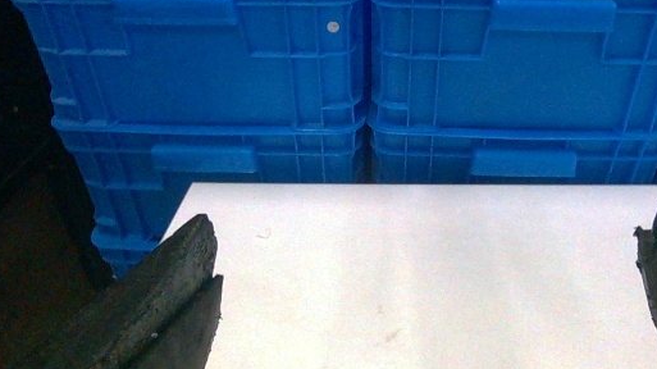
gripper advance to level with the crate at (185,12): 0.337 meters
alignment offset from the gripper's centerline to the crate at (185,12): 0.173 meters left / 0.073 meters down
